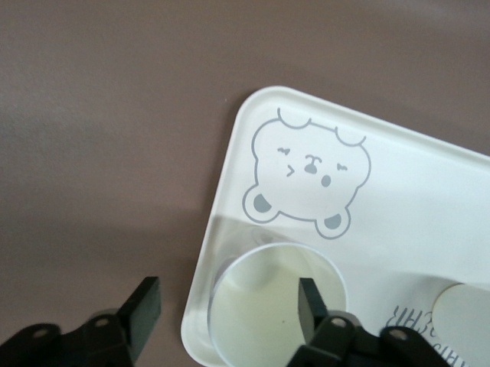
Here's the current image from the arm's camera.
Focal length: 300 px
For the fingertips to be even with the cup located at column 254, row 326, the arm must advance 3.0 centimeters.
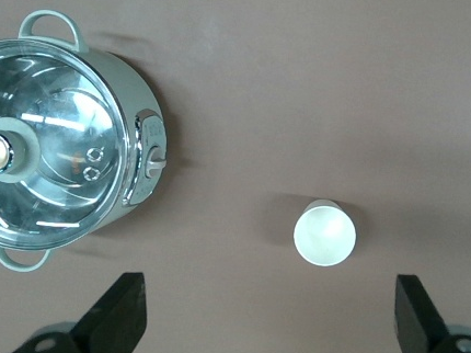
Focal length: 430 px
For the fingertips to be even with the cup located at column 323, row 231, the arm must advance 36.0 centimeters.
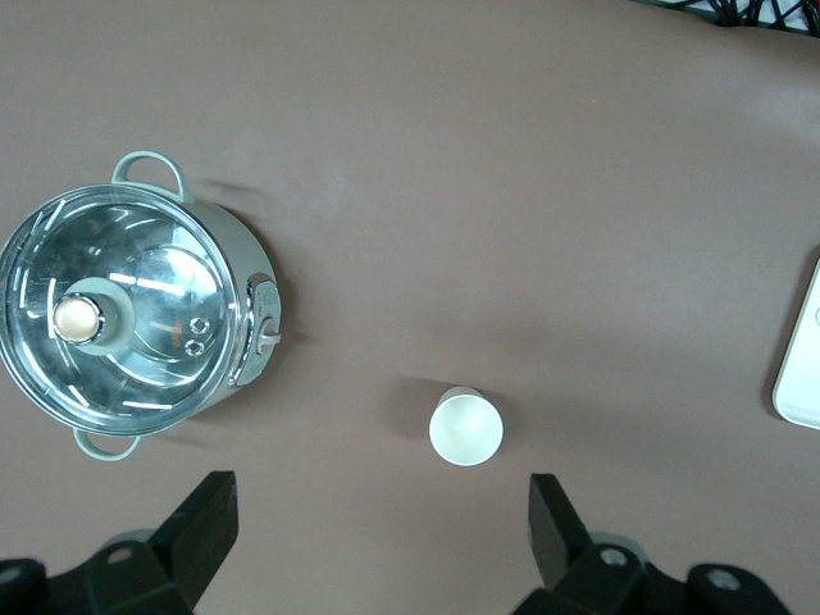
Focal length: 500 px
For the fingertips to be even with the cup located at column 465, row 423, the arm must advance 35.4 centimeters.
